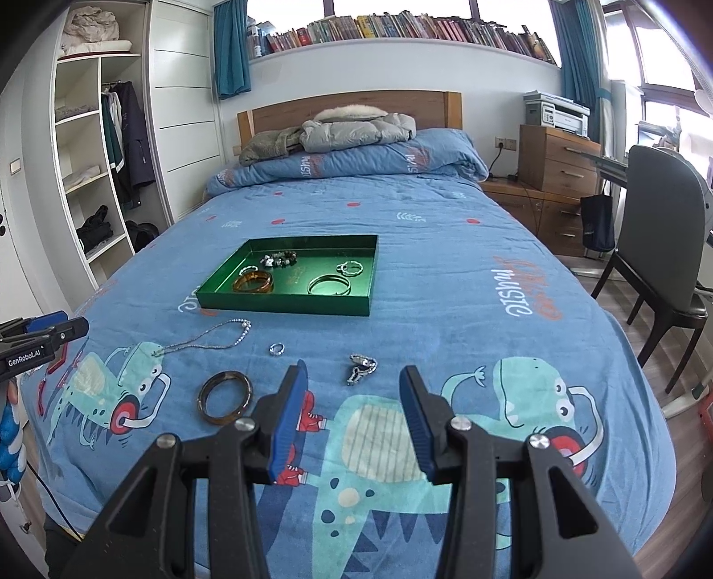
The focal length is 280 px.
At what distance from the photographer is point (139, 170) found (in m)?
1.058

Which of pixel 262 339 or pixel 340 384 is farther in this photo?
pixel 262 339

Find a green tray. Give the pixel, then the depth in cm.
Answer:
(285, 307), 40.3 cm

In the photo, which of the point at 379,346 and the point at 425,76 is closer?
the point at 379,346

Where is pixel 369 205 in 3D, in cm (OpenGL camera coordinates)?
(5.2, 30.8, -85.1)

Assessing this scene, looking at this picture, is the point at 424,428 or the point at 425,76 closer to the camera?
the point at 424,428

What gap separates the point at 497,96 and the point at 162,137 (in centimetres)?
218.7

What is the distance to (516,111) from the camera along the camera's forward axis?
51.77 inches

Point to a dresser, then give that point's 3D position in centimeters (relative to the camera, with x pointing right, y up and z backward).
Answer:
(562, 161), at (127.1, 84.5, -113.4)

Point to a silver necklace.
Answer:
(201,341)

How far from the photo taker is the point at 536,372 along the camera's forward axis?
27.0 cm

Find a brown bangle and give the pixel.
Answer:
(225, 397)

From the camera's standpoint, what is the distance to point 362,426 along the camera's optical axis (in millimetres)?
255

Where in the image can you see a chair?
(660, 250)

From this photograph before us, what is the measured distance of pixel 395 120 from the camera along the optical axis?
1248 mm

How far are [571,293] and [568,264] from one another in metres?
1.437

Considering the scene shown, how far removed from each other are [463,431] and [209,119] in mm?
2304

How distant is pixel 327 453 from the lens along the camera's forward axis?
234 millimetres

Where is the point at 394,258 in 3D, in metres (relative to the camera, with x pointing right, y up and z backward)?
(0.082, 0.083, -0.533)

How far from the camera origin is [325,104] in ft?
4.858

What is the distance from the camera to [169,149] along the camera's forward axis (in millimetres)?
1220

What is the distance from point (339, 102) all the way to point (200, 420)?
1879mm

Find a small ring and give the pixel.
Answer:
(276, 348)
